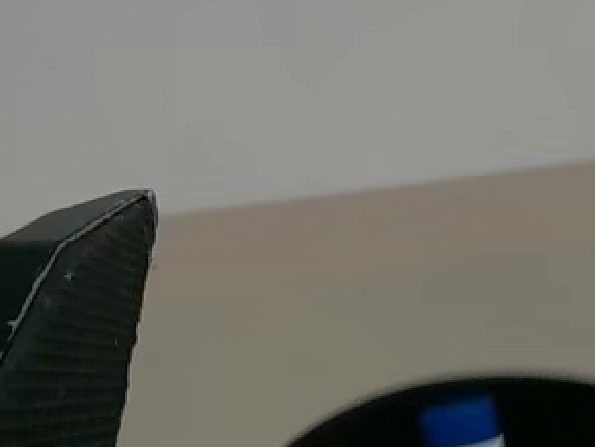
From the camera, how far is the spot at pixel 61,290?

roughly 0.075 meters

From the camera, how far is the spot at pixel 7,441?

roughly 0.067 meters

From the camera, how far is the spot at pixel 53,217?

roughly 0.087 meters

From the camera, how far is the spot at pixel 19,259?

roughly 0.076 meters

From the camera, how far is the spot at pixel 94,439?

roughly 0.086 meters

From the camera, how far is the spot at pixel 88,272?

roughly 0.082 meters

